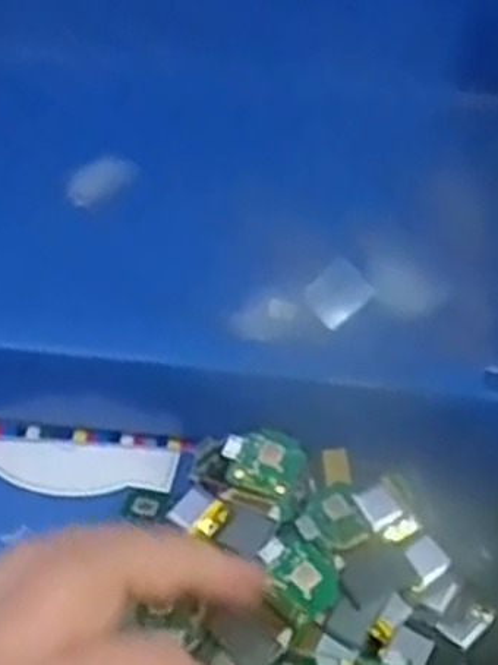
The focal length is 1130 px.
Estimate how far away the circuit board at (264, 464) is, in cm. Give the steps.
Edges: (222, 455), (306, 455)
Physical size ≈ 2.6 cm
Size in the image = 306 - 222 = 84 px
Distance = focal length · physical size / size in the image = 1130 · 2.6 / 84 = 35.0 cm
